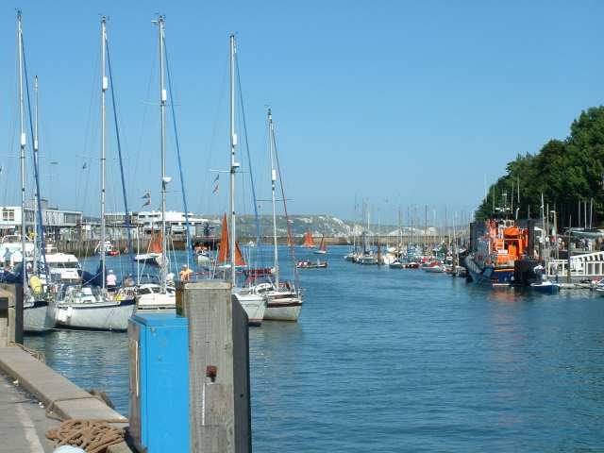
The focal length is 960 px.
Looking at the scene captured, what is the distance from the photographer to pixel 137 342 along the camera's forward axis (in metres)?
8.70

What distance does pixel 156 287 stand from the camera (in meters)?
41.7

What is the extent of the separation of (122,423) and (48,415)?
138 cm

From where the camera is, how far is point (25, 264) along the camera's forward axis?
41594mm

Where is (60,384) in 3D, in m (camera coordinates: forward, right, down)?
(13.09, -3.29, 2.16)

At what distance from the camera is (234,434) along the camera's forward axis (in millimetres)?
8125

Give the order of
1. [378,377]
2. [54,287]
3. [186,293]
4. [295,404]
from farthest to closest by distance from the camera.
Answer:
[54,287] > [378,377] > [295,404] > [186,293]

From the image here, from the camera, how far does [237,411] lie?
26.7 feet

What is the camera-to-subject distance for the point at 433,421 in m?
22.6

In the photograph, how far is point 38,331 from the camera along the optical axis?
39250 mm

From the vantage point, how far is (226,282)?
7957mm

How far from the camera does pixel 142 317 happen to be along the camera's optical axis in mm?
8773

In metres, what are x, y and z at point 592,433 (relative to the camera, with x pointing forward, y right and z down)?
(21.89, 6.62, 4.72)

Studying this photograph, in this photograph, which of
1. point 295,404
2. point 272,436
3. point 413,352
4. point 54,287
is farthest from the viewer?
point 54,287

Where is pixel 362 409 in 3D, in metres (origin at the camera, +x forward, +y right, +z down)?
(23.98, 1.52, 4.56)

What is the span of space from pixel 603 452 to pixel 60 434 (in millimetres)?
13842

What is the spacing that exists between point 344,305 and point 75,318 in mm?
25356

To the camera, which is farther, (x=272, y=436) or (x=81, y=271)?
(x=81, y=271)

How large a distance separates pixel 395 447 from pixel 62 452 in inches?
517

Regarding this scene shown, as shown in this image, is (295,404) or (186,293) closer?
(186,293)

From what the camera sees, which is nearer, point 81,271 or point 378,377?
point 378,377

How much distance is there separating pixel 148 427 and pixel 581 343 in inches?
1330

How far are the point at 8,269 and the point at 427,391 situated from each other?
142 feet
